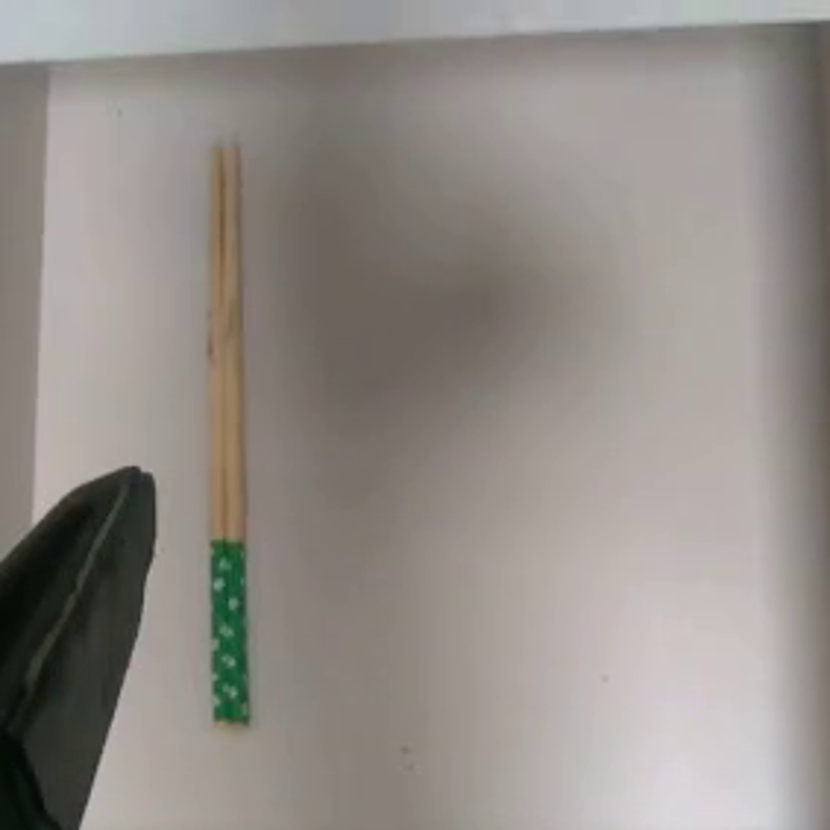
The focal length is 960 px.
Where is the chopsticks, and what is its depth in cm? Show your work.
Pixel: (230, 441)
Edges: (218, 148), (231, 725)
Apparent size = sqrt((231 - 218)**2 + (725 - 148)**2) = 577 px
Physical size ~ 25.1 cm
Distance = focal length * physical size / apparent size = 960 * 25.1 / 577 = 41.8 cm
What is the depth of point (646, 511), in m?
0.40
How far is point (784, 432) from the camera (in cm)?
38.6
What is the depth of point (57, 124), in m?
0.41
